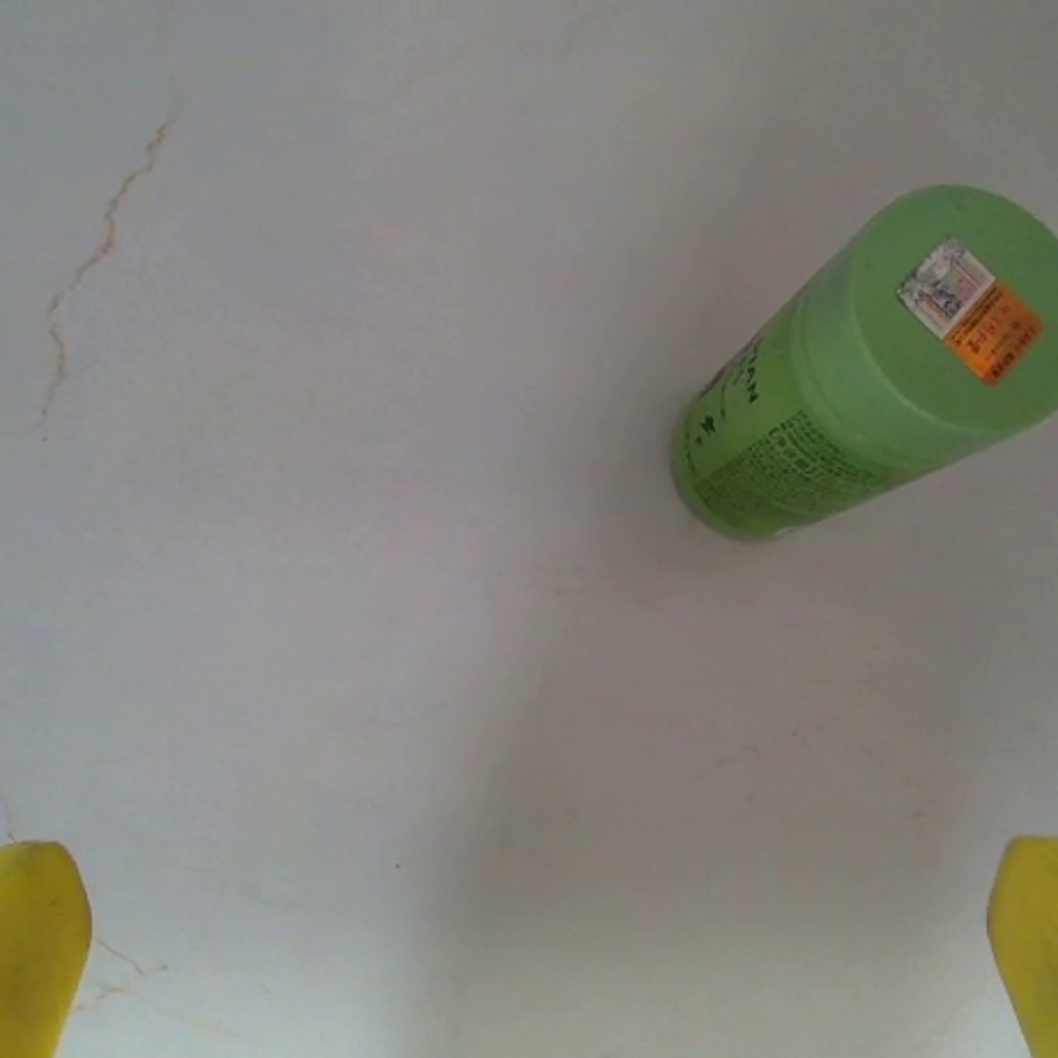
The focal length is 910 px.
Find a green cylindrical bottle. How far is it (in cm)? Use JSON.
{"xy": [937, 339], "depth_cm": 16.1}
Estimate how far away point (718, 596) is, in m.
0.257
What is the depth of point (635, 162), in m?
0.278
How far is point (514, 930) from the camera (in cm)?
23.4
